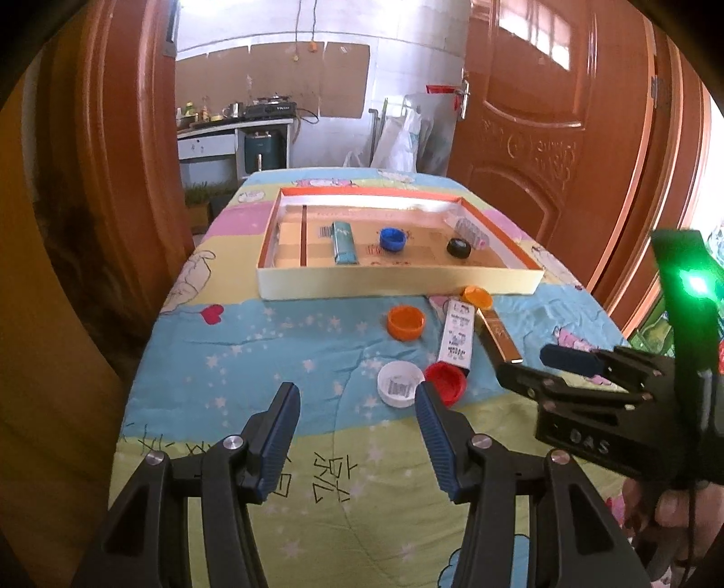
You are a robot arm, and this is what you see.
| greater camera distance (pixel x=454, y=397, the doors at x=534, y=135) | the doors at x=534, y=135 |
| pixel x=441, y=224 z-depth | 38.1 centimeters |
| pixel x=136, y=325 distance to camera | 17.8 centimeters |
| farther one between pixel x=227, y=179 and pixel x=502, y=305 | pixel x=227, y=179 |
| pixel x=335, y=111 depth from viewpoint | 166.6 centimeters |
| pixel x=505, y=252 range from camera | 32.6 centimeters |
